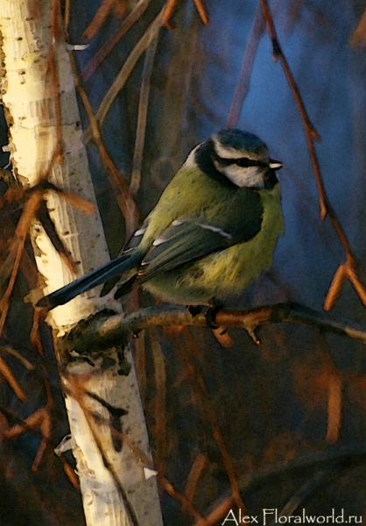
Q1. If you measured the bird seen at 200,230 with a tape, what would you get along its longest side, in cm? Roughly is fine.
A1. 11cm

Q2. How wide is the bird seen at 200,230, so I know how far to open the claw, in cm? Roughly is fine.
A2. 5cm

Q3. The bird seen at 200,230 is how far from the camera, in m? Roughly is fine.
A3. 0.39m

